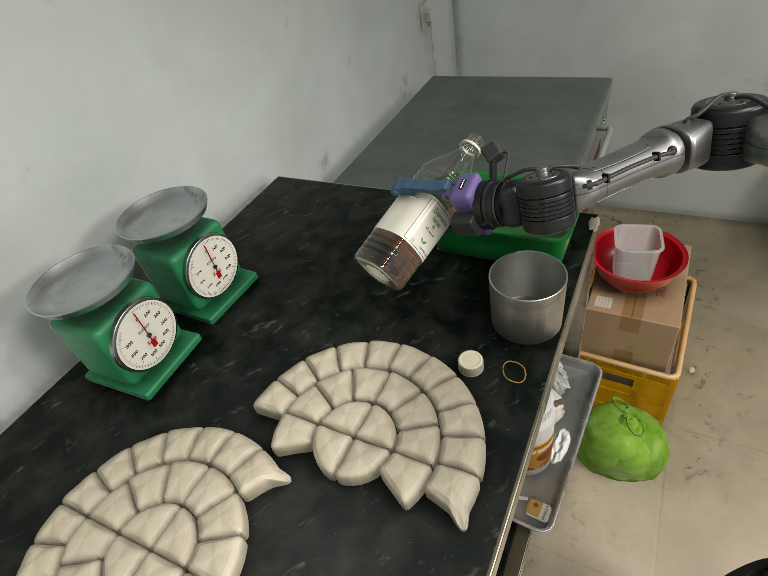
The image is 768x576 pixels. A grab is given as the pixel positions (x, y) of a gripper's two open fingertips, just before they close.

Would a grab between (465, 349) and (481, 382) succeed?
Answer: Yes

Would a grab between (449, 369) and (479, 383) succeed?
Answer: No

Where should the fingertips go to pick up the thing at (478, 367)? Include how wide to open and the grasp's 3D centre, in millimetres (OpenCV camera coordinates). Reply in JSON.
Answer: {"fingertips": [[451, 367], [491, 365]], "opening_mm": 58, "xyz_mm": [126, 113, 723]}

